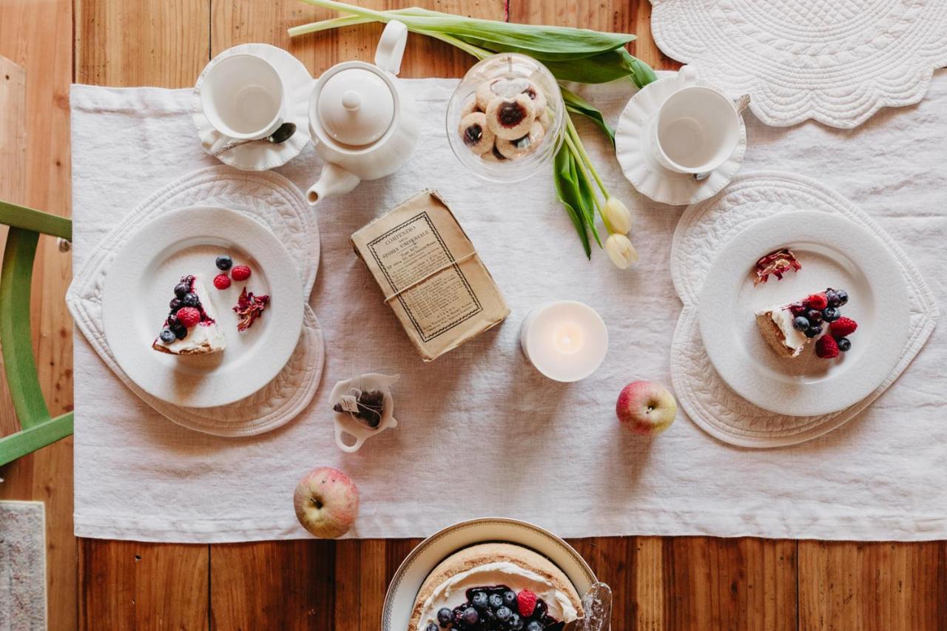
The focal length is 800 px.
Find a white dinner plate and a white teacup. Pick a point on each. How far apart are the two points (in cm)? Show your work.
White dinner plate: pixel (819, 272), depth: about 90.6 cm
White teacup: pixel (695, 128), depth: about 88.7 cm
Gap across the image: about 21.5 cm
Depth gap = 90.6 - 88.7 = 1.9 cm
Straight-line distance = sqrt(gap across the image^2 + depth gap^2) = sqrt(21.5^2 + 1.9^2) = 21.6 cm
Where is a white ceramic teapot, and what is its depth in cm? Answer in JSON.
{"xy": [362, 120], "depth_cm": 78.2}
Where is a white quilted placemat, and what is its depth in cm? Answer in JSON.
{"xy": [689, 282], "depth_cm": 91.2}
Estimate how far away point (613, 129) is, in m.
0.918
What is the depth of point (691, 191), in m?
0.885
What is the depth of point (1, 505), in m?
1.014
